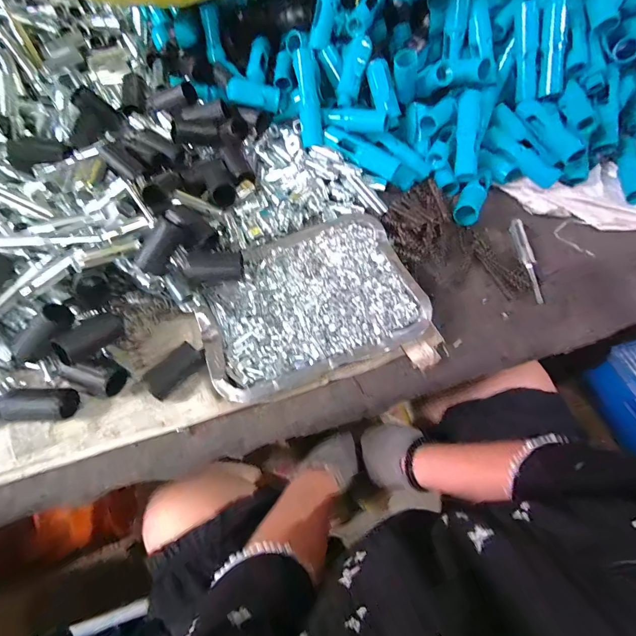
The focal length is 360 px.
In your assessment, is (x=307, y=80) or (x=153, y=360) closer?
(x=153, y=360)

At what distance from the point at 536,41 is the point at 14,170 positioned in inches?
30.05

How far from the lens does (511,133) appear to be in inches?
20.76

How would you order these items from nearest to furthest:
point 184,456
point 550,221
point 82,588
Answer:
point 184,456 < point 550,221 < point 82,588

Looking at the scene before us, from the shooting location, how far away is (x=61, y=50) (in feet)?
1.868

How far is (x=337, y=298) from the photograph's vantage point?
40.5cm

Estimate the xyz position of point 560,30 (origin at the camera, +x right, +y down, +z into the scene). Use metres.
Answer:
(0.340, -0.404, 0.497)

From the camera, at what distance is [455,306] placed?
445mm

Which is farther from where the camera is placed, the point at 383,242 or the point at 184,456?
the point at 383,242

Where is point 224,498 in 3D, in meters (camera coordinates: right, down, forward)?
(-0.130, 0.248, 0.494)

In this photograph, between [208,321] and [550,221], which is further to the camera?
[550,221]

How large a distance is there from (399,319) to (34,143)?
57.6 centimetres

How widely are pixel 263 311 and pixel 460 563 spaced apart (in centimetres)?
28.8

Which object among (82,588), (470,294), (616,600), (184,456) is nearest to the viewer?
(616,600)

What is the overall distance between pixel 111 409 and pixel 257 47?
0.585 meters

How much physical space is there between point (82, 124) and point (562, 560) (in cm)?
70.2

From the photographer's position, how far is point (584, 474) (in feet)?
0.979

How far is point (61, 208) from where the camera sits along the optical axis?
42.3 centimetres

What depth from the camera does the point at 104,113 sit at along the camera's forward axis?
0.514m

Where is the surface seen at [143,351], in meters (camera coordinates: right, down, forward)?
(-0.200, 0.037, 0.403)

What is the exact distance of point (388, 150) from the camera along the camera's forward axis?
532 mm

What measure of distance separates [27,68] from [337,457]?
78.2cm

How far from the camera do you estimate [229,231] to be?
0.459 meters
